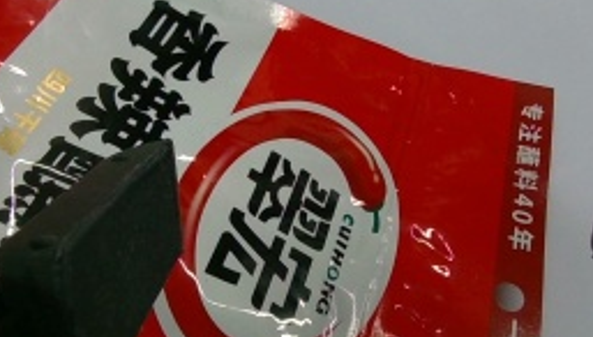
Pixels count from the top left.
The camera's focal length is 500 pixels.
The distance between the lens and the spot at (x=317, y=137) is 16 centimeters.
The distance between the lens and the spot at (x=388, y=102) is 17 centimeters.
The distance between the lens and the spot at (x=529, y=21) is 20 centimeters.
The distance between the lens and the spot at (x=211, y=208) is 14 centimeters.
